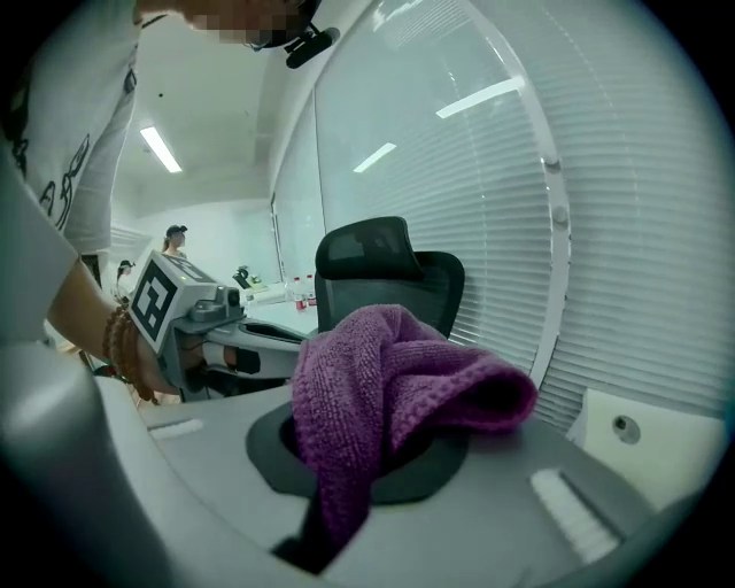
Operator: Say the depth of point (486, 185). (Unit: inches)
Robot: Around 12.9 inches
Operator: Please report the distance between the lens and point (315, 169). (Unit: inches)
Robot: Around 43.7 inches
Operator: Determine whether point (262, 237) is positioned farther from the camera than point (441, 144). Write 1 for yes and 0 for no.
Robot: 1
